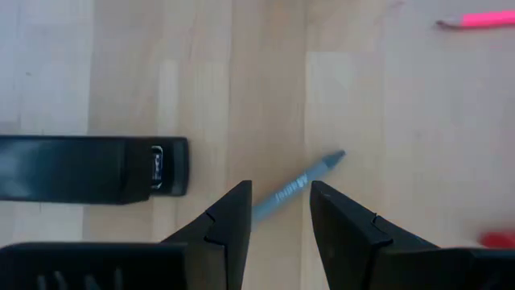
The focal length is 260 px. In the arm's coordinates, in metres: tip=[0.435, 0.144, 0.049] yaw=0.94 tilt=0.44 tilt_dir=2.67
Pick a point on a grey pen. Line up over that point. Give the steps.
Grey pen: pixel (297, 187)
Spot straight below the gripper: (283, 185)
Gap right in the picture ≈ 0.009 m
Gap up in the picture ≈ -0.001 m
Picture right, in the arm's axes = (cos(yaw), sin(yaw)) = (cos(0.94), sin(0.94)) = (0.590, 0.808)
Picture up, in the arm's axes = (-sin(yaw), cos(yaw)) = (-0.808, 0.590)
Move = gap right · picture right + gap up · picture up = 0.009 · (0.590, 0.808) + (-0.001) · (-0.808, 0.590) = (0.006, 0.007) m
Target = tip + move = (0.435, 0.144) + (0.006, 0.007) = (0.441, 0.151) m
Distance to move = √(0.006² + 0.007²) = 0.009 m
Lined up already (within 0.02 m)? 0.009 < 0.02, so yes
